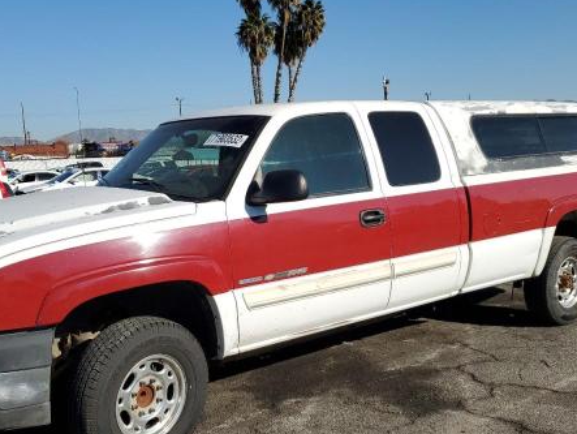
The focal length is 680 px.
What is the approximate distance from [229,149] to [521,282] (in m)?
3.41

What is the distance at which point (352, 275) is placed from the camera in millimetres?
4484

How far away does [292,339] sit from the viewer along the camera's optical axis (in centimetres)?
433

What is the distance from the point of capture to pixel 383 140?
4867mm

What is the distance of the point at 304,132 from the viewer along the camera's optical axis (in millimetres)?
4457

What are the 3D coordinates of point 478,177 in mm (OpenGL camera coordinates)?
(1465, 298, -5377)

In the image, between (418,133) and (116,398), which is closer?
(116,398)

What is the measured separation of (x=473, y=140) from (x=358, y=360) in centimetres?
197

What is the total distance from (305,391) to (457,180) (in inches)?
77.4

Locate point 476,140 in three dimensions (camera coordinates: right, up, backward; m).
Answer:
(1.49, 0.61, -5.55)

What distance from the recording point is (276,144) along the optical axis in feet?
14.1

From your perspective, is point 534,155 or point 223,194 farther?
point 534,155

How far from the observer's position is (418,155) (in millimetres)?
5081

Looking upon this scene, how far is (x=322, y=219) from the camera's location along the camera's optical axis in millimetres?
4307

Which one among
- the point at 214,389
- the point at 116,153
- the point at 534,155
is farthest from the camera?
the point at 116,153

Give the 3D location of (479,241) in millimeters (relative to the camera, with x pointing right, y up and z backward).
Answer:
(1478, -195, -5358)

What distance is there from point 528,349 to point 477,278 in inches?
31.0

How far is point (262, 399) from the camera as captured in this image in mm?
4576

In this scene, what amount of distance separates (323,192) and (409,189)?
2.56ft

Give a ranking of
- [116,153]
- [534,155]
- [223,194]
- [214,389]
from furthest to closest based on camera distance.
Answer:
[116,153]
[534,155]
[214,389]
[223,194]

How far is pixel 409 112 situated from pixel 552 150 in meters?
1.73

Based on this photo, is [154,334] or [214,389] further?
[214,389]

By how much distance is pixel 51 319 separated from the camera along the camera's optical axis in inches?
126
